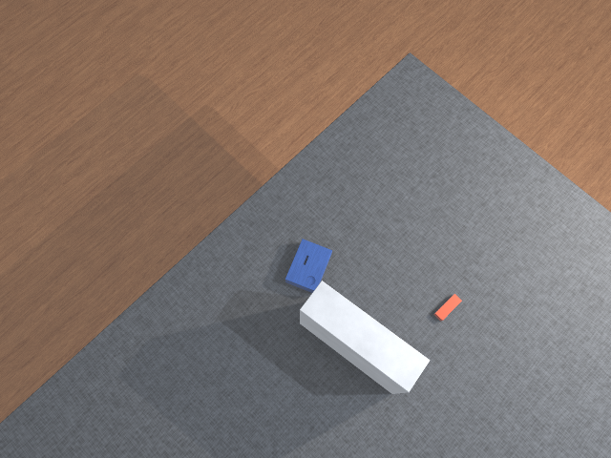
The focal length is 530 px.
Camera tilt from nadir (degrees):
18 deg
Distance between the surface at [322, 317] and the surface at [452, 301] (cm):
34.0 centimeters
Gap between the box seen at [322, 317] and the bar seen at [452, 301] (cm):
12.1 centimeters
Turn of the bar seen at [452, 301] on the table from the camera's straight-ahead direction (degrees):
45 deg
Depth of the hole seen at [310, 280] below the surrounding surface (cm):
0.4 centimeters
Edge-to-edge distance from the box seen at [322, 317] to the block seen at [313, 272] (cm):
1.2 centimeters
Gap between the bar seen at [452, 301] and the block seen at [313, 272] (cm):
25.8 centimeters
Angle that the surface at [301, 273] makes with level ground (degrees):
0 deg
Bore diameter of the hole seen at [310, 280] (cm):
2.0 centimeters
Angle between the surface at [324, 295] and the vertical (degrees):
90 deg
